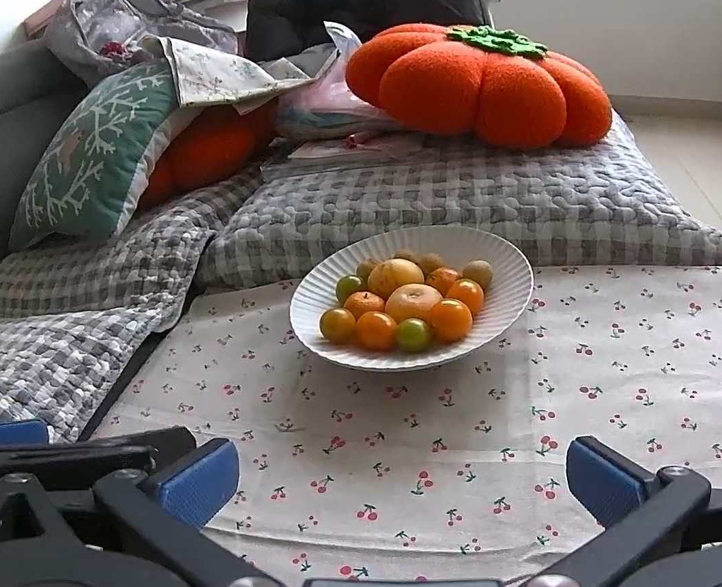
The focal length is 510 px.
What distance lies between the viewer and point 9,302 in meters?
0.67

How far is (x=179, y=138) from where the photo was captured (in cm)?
70.6

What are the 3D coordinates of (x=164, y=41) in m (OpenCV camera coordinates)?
(-0.311, -0.394, 0.683)

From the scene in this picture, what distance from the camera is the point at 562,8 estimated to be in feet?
6.16

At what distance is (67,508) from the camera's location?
2.92 inches

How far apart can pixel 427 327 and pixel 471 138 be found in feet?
1.22

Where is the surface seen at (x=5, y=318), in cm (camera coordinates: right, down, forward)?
(-51.5, 2.7, 60.1)

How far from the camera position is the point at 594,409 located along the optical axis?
0.33 metres

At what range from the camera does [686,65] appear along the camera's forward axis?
1.81 metres

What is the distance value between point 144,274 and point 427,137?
41.1 centimetres

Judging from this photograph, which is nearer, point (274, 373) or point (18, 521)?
point (18, 521)

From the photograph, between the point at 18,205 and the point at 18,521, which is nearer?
the point at 18,521

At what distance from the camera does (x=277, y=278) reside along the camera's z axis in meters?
0.57

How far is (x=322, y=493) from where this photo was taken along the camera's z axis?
1.070 ft

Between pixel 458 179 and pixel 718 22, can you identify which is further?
pixel 718 22

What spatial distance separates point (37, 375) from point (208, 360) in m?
0.18

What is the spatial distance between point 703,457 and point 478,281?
0.780 ft

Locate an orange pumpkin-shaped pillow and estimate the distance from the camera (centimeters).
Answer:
(474, 86), 54.4 centimeters
